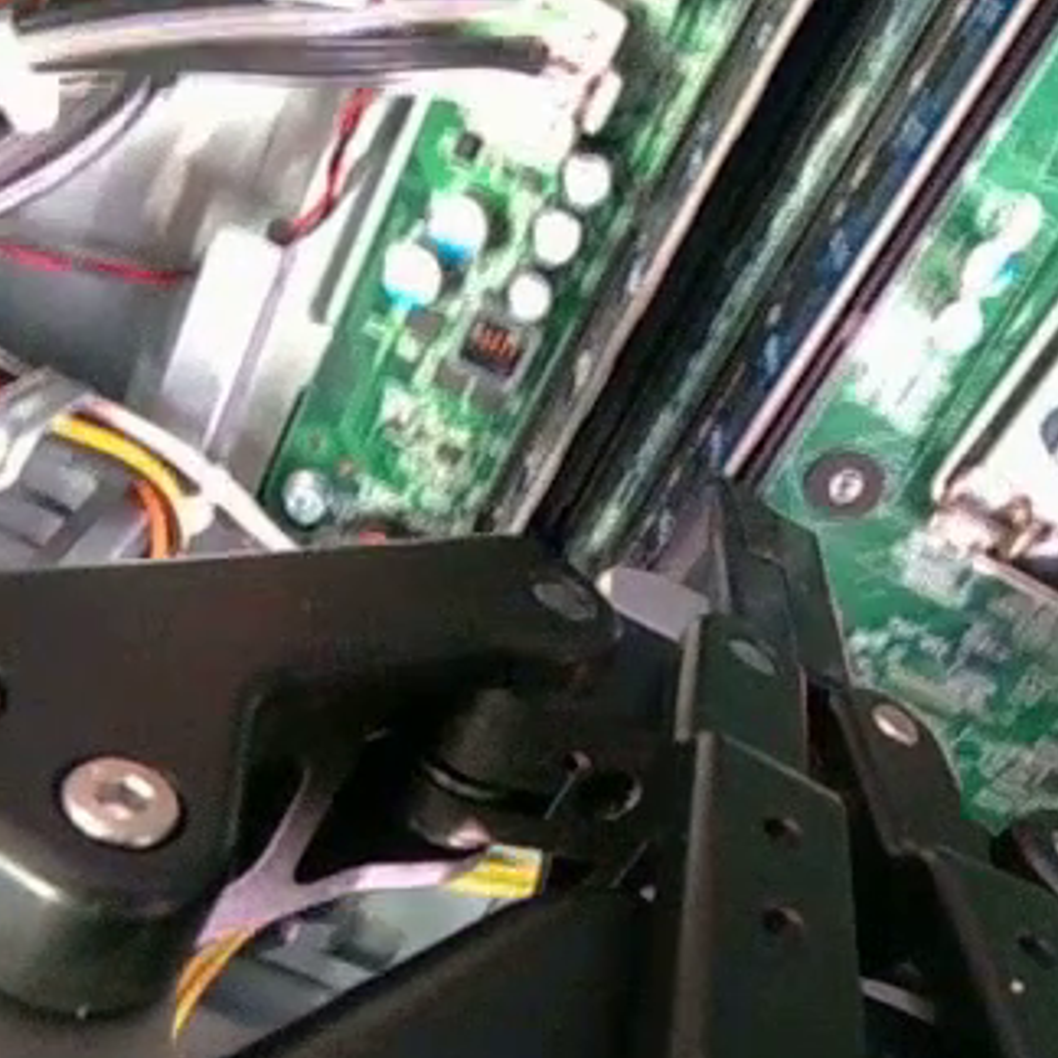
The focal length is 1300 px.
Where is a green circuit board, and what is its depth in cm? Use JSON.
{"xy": [426, 400], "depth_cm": 19.9}
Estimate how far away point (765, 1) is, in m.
0.163
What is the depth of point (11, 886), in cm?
6.8
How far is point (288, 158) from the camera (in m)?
0.194
